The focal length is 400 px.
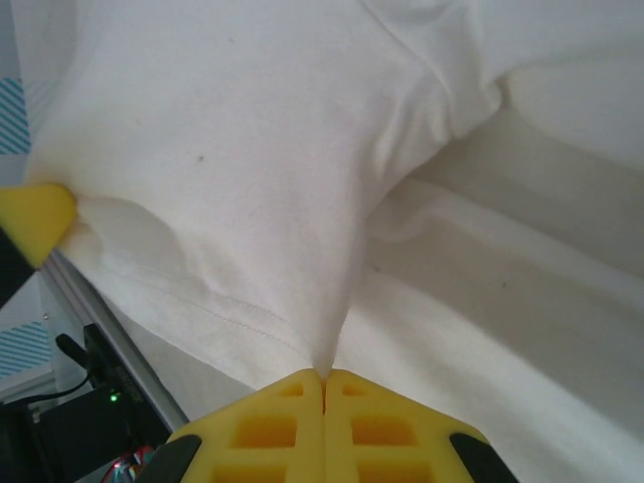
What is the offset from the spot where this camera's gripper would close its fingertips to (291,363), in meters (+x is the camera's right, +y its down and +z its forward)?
(-0.011, 0.010, 0.053)

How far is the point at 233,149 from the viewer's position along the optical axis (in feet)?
0.44

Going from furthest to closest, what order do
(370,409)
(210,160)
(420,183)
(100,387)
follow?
(100,387) → (210,160) → (420,183) → (370,409)

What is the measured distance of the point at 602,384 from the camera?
0.291ft

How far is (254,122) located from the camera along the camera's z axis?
0.424ft

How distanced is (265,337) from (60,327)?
48.5cm

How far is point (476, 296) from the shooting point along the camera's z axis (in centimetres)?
10.6

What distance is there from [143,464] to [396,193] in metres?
0.36

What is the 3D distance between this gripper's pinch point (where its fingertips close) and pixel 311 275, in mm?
40

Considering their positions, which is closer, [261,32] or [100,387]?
[261,32]

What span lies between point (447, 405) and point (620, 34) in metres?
0.10

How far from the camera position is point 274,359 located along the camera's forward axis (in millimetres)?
149

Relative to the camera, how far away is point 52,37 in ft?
1.00

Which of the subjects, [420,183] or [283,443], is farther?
[420,183]

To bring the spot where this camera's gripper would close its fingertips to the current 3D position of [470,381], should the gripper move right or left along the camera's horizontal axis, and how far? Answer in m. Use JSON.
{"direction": "right", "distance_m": 0.042}

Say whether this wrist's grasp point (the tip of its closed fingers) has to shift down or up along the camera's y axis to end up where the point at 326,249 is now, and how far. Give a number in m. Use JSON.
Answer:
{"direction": "up", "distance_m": 0.033}

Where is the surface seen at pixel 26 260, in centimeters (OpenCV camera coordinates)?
(-11.8, 0.7, 15.9)

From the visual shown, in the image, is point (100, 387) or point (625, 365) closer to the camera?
point (625, 365)

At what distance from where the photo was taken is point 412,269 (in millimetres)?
118

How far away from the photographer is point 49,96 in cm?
34.3

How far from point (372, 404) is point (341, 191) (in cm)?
5.9

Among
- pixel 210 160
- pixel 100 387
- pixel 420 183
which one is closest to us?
pixel 420 183

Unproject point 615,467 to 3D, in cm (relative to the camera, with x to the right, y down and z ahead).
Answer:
(6.9, 5.2, 9.1)

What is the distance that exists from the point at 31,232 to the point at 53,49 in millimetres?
231

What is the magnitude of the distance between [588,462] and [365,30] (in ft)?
0.40

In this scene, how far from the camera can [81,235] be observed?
0.574 ft

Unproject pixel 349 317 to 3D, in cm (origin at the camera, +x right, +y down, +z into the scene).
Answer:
(1.2, 2.7, 14.1)
